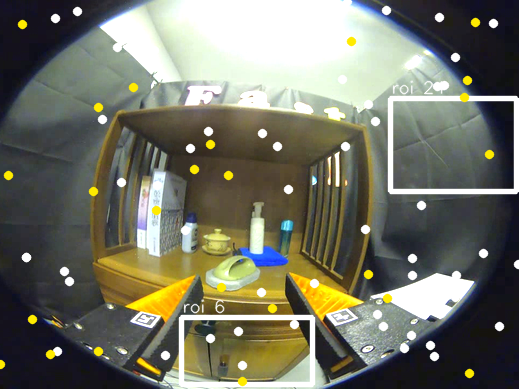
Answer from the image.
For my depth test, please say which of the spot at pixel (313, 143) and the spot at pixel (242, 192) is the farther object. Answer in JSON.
{"result": "spot at pixel (242, 192)"}
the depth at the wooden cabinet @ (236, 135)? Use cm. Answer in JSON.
{"result_cm": 40.9}
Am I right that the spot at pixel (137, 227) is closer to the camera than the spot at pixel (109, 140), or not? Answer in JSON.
{"result": false}
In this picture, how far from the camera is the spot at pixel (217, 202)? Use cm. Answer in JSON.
{"result_cm": 60.5}
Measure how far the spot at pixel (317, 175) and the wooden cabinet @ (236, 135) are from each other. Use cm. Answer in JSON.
{"result_cm": 28.7}
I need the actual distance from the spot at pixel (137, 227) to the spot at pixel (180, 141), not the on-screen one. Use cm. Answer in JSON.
{"result_cm": 31.0}
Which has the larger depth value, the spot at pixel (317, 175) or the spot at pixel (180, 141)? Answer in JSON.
{"result": "spot at pixel (317, 175)"}
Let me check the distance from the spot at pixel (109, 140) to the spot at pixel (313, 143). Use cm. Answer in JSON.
{"result_cm": 47.9}
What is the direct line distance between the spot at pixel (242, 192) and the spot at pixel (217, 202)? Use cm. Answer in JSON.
{"result_cm": 9.9}
